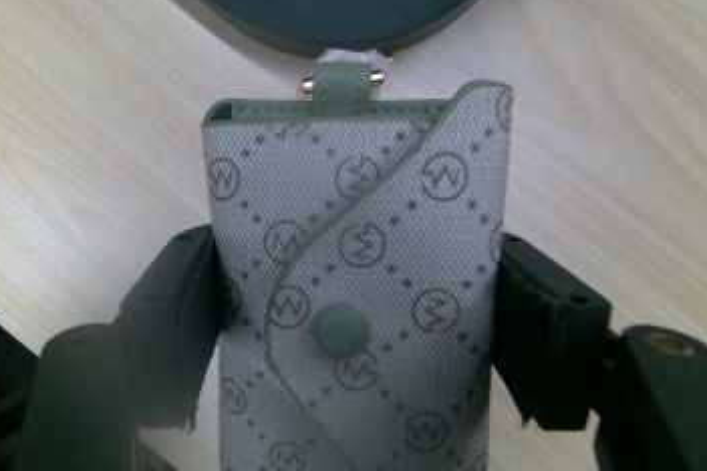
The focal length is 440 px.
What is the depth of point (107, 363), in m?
0.06
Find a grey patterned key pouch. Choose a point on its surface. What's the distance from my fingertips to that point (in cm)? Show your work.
Where the fingertips would meet: at (338, 254), depth ≈ 11.2 cm
Grey patterned key pouch: at (359, 182), depth ≈ 7.9 cm
Forward = object depth - fingertip depth = 7.9 - 11.2 = -3.3 cm
Right of the fingertips ≈ 0.1 cm
Down from the fingertips ≈ -1.5 cm
Straight-line distance = sqrt(forward^2 + right^2 + down^2) = sqrt((-3.3)^2 + 0.1^2 + (-1.5)^2) = 3.6 cm
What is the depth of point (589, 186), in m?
0.18
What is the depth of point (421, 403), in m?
0.08
